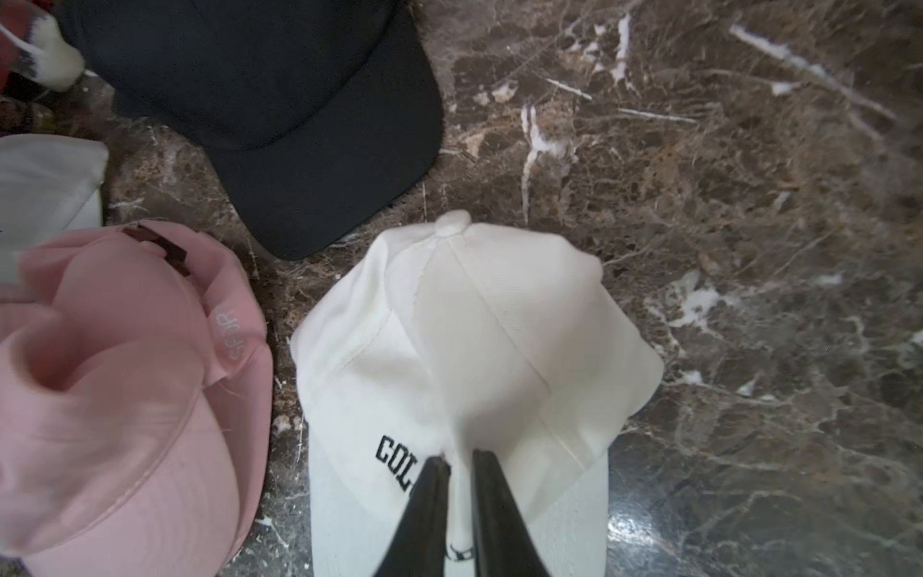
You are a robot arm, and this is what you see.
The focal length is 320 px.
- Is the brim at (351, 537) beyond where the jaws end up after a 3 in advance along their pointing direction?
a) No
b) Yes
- a)
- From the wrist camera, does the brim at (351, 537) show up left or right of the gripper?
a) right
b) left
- b)
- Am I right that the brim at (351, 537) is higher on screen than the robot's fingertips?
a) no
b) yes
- a)
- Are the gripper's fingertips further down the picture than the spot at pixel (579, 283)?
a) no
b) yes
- b)
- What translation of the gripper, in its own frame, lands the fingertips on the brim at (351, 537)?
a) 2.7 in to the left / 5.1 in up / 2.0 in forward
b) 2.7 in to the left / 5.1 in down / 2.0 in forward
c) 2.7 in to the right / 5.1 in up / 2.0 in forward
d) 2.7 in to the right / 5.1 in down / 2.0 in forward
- b)
